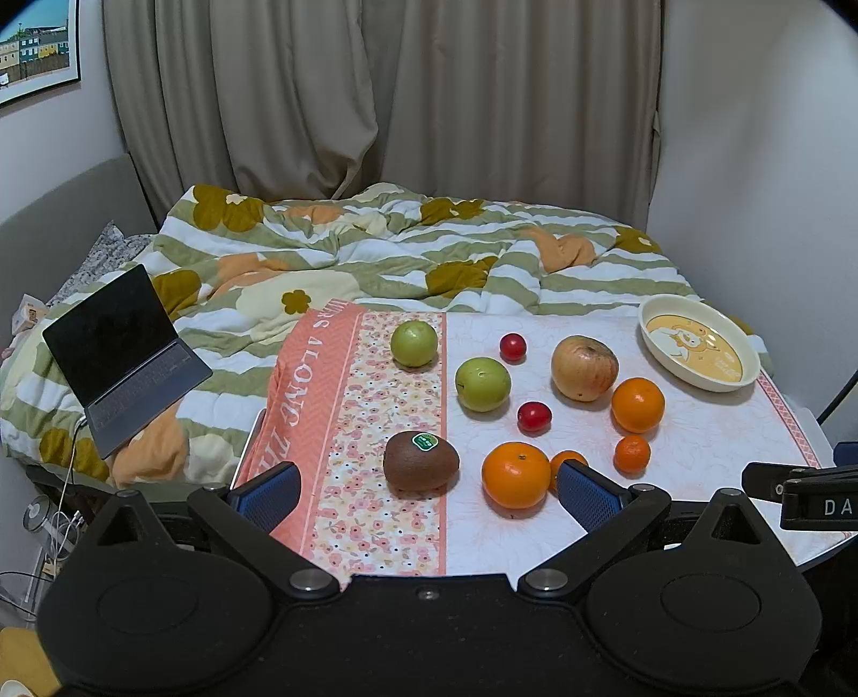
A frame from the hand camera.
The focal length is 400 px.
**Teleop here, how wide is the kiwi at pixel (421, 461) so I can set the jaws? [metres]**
Approximately 0.063 m.

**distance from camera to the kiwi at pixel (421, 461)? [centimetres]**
Approximately 31.4 cm.

